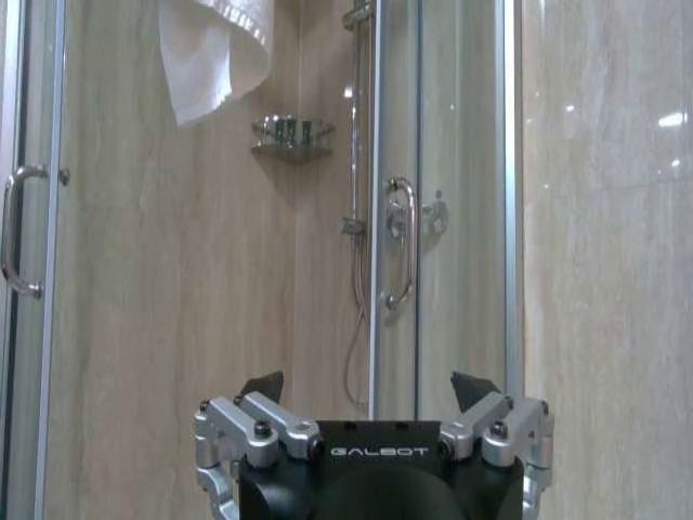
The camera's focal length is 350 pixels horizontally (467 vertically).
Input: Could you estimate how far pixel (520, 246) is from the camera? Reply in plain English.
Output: The camera's distance to pixel (520, 246) comes out to 80.7cm.
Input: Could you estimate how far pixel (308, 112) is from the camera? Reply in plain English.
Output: The camera's distance to pixel (308, 112) comes out to 141.4cm.
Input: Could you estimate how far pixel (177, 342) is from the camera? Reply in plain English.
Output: The camera's distance to pixel (177, 342) comes out to 111.3cm.
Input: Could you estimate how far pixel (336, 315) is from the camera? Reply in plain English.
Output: The camera's distance to pixel (336, 315) comes out to 124.2cm.
